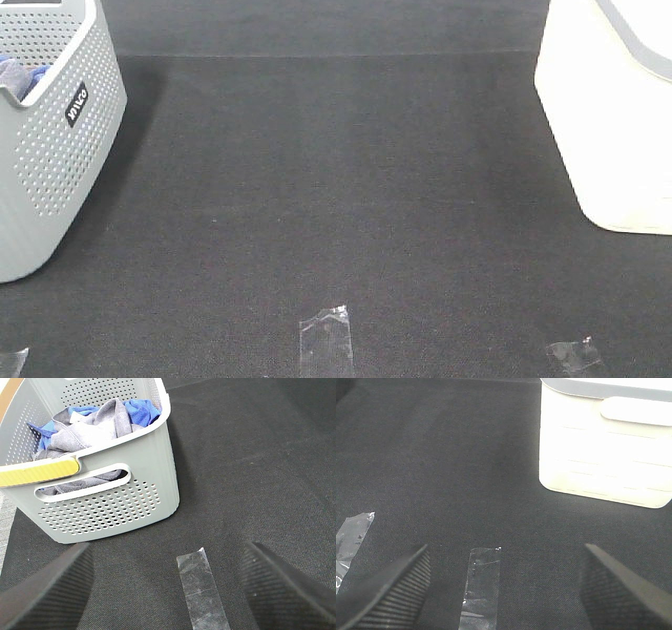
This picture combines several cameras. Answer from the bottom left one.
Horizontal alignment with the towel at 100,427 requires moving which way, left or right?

Left.

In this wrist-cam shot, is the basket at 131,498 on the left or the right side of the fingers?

Left.

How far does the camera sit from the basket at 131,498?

~374 millimeters.

